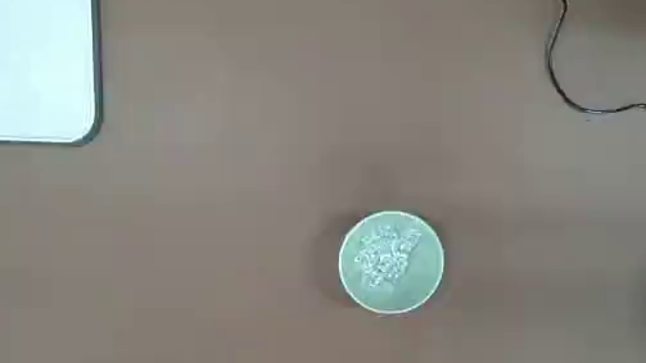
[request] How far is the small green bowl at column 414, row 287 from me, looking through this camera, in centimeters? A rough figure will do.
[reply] 58 cm
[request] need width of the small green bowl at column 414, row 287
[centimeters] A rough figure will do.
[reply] 12 cm
